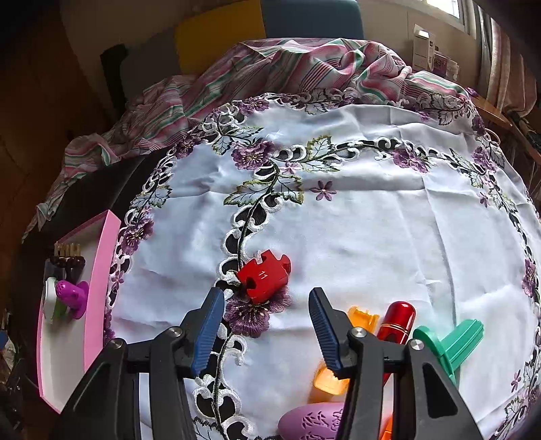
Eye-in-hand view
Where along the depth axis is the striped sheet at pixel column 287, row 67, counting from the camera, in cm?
I'd say 34.2 centimetres.
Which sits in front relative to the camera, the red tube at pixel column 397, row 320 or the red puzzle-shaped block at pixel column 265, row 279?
Looks like the red tube.
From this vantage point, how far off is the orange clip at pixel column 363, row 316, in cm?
14.0 centimetres from the camera.
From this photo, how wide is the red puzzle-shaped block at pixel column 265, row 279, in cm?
It's about 4.5 centimetres across.
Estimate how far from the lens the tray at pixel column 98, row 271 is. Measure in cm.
The camera is 18.8 centimetres from the tray at pixel column 98, row 271.
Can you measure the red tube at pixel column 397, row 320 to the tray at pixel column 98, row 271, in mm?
roughly 306 millimetres
